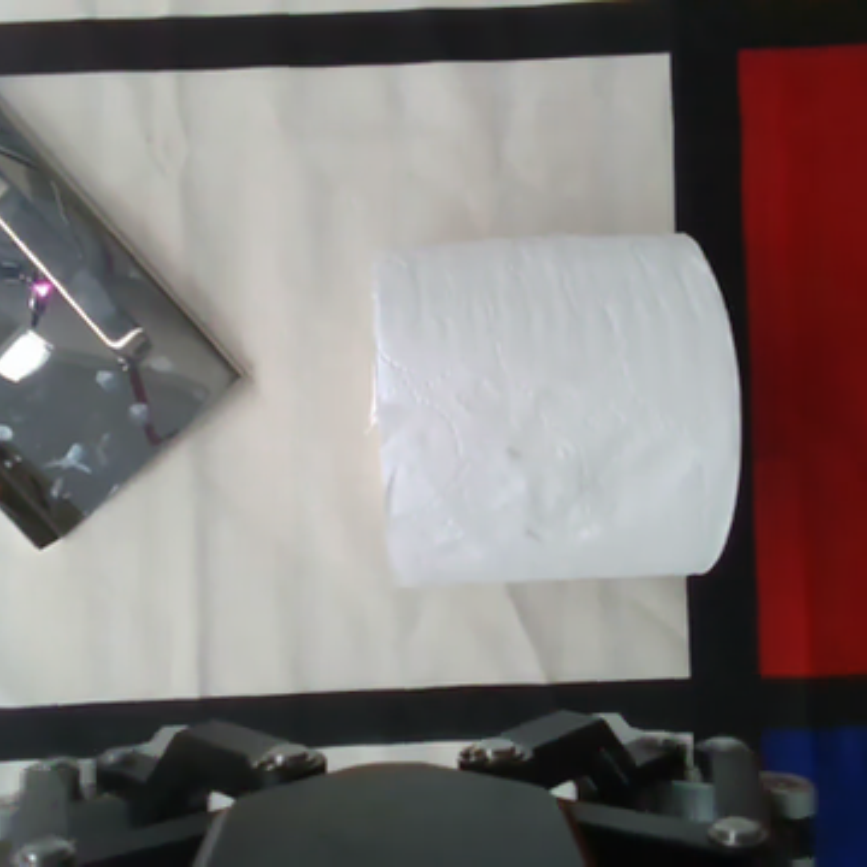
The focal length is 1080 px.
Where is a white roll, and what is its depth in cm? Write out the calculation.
Pixel: (552, 413)
Edges: (371, 416), (739, 400)
Size in the image = sqrt((739 - 371)**2 + (416 - 400)**2) = 368 px
Real size ~ 10.9 cm
Depth = focal length * real size / size in the image = 1080 * 10.9 / 368 = 32.0 cm
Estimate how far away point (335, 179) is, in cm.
42.9
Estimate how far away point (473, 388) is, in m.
0.32
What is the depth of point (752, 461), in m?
0.43
